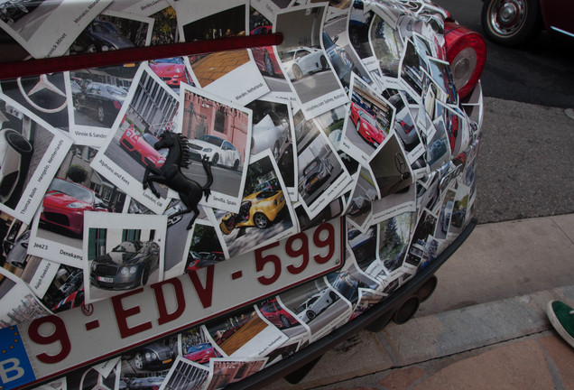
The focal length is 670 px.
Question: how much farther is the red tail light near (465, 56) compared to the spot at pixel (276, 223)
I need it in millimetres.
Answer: 491mm

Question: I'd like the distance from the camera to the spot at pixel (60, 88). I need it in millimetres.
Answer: 916mm

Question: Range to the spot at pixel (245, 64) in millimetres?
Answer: 1053mm

